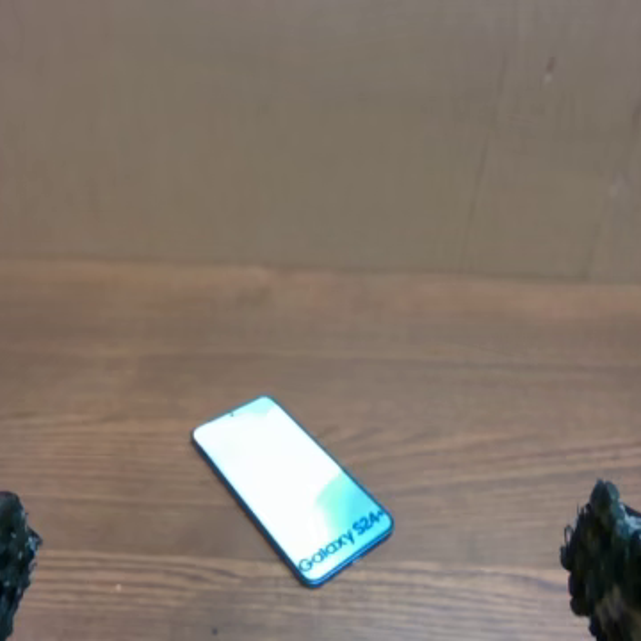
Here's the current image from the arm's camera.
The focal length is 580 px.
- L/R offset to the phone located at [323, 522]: 0.3 in right.
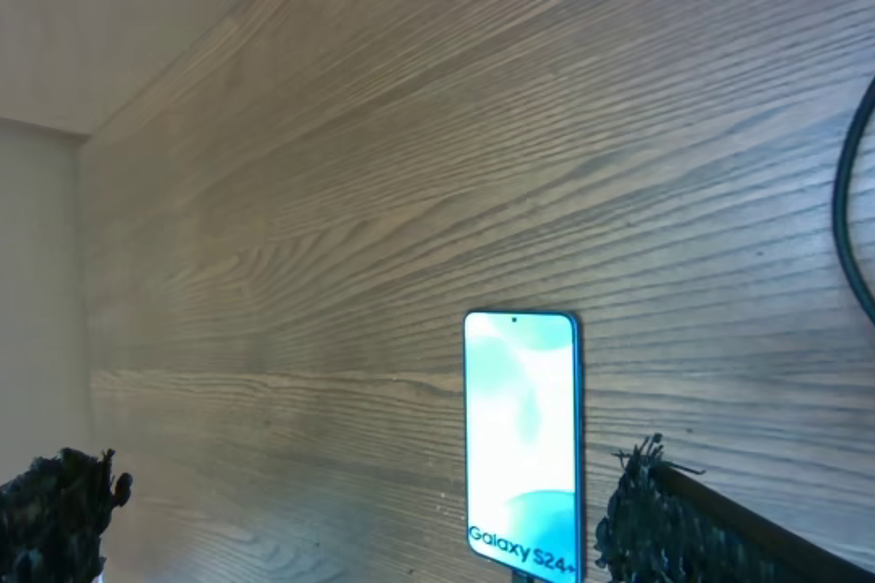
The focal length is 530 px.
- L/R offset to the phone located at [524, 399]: 3.7 in right.
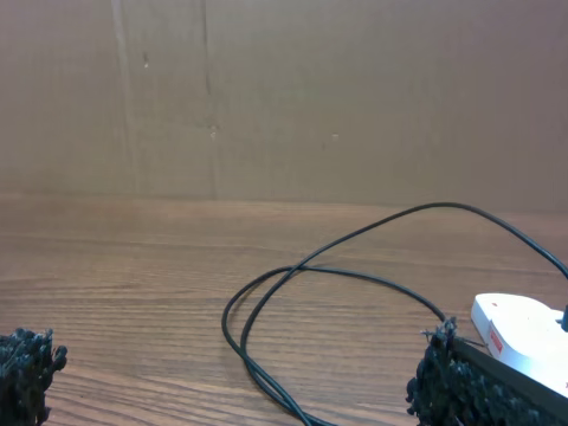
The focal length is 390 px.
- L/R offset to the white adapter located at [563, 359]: 8.4 in right.
